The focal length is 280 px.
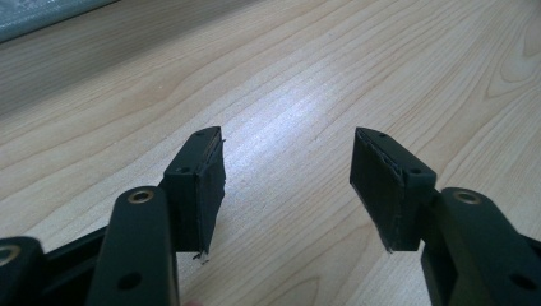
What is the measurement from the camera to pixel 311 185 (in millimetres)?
148

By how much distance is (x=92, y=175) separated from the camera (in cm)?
13.0

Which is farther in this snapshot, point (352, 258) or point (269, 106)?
point (269, 106)

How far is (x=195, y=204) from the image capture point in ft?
0.26

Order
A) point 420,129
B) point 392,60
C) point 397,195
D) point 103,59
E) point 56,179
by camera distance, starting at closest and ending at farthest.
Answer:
point 397,195
point 56,179
point 103,59
point 420,129
point 392,60

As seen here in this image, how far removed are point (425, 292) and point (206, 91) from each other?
0.16 meters

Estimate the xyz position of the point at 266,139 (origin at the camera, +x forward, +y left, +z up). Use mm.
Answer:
(154, 2, 8)

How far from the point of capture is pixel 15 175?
12.5cm

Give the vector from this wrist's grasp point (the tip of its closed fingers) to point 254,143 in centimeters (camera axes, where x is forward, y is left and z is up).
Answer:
(4.0, 1.9, 0.7)

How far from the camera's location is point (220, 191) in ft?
0.35

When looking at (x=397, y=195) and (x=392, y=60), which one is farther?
(x=392, y=60)

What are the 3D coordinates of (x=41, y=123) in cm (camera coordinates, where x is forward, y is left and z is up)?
(13.6, 11.3, 1.5)

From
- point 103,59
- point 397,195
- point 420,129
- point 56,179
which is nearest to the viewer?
point 397,195

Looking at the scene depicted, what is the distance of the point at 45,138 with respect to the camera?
0.437 feet

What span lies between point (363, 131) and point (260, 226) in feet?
0.22

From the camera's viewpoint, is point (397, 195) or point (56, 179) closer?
point (397, 195)

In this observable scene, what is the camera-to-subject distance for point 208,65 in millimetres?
167

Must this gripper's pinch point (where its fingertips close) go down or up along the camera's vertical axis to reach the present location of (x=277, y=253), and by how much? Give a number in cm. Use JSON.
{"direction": "down", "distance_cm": 4.6}

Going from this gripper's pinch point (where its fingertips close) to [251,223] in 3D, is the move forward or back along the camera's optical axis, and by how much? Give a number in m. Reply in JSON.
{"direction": "forward", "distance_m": 0.024}

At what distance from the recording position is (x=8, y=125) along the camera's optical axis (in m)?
0.13

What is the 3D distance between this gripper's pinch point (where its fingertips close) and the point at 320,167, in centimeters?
4.6

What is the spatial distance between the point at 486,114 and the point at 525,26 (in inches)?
4.83

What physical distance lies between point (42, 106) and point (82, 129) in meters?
0.02

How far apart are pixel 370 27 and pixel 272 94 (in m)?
0.10

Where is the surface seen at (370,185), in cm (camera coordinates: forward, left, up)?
(9.7, -3.5, -1.1)

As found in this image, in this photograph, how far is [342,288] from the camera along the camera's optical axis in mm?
130

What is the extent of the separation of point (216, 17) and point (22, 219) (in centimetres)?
15.3
